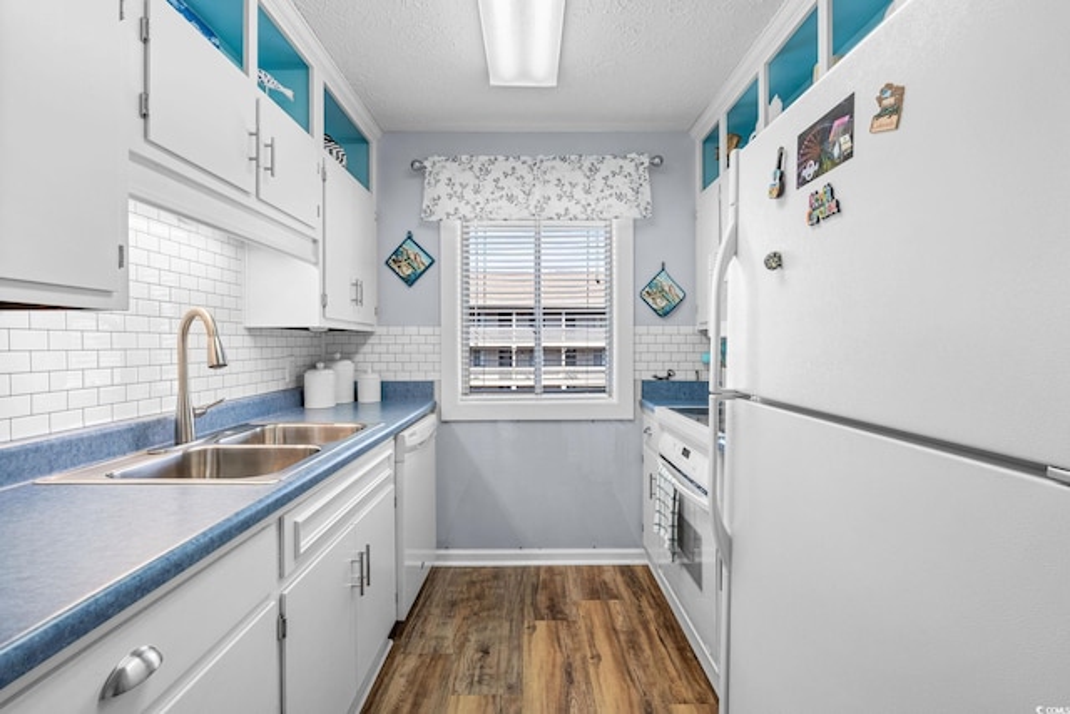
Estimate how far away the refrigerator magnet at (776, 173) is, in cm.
104.5
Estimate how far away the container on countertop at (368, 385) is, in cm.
297.7
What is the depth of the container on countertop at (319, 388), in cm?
267.0
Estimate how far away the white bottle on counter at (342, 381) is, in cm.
291.0
